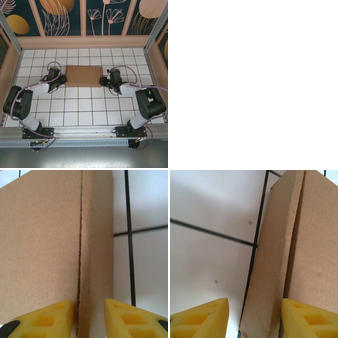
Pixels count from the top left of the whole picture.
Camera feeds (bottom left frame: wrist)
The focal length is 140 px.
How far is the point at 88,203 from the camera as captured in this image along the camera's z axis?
0.105 m

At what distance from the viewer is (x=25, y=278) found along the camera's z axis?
13.5cm

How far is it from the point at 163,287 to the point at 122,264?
39 mm

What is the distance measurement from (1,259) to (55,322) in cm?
13.3

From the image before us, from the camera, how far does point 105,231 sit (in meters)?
0.125

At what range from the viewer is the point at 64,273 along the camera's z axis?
0.108 m

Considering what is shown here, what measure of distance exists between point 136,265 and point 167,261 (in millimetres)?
25

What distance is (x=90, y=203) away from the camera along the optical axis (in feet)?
0.346

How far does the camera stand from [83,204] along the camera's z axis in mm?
107

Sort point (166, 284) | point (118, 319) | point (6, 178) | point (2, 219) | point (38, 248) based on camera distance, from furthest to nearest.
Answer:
point (6, 178) > point (2, 219) > point (38, 248) > point (166, 284) > point (118, 319)

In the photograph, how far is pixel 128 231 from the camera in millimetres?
133

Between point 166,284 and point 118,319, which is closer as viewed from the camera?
point 118,319

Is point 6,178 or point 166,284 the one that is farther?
point 6,178

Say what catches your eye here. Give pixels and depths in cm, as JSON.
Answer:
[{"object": "edge strip", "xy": [96, 240], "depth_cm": 10.7}]

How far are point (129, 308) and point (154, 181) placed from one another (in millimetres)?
118

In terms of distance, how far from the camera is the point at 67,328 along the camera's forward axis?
71 mm

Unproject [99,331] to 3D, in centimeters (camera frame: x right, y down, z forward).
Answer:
(1.2, 5.6, 9.9)

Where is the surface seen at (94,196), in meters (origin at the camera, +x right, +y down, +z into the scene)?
(0.009, -0.046, 0.111)
